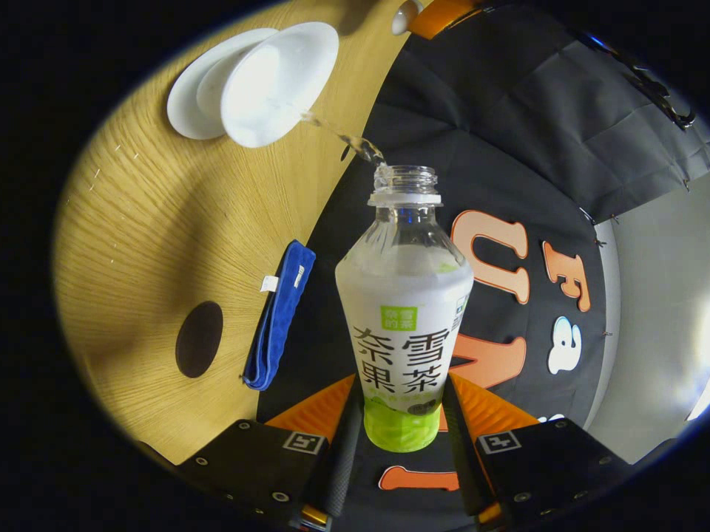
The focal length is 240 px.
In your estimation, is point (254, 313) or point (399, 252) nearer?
point (399, 252)

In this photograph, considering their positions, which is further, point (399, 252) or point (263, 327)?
point (263, 327)

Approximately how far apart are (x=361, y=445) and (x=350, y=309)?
0.56 metres

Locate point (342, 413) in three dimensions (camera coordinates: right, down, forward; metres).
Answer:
(-0.009, 0.076, 0.091)

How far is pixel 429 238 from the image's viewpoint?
0.264 ft

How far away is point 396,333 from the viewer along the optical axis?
0.257 ft

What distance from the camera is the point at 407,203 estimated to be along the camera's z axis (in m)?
0.08

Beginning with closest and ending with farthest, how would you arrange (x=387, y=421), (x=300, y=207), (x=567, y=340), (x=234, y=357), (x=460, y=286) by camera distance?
(x=460, y=286) → (x=387, y=421) → (x=234, y=357) → (x=300, y=207) → (x=567, y=340)

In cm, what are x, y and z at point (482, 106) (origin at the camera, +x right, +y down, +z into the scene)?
(41.3, -66.4, 58.3)

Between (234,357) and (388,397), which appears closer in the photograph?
(388,397)

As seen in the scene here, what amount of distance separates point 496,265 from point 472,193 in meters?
0.26

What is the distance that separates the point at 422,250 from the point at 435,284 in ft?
0.05

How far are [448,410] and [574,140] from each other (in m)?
1.23

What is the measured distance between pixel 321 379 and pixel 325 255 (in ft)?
1.09

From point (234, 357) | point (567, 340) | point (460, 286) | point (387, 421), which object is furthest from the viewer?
point (567, 340)

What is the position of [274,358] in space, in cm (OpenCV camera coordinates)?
(-15.5, 18.7, 39.0)

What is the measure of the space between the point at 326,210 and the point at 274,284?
28.9cm

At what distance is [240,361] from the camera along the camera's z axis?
1.100 ft

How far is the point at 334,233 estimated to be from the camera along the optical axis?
23.40 inches

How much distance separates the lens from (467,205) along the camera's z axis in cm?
61.4

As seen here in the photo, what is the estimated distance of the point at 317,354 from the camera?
19.69 inches

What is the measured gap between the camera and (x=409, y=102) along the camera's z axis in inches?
24.06

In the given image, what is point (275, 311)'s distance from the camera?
0.39 metres
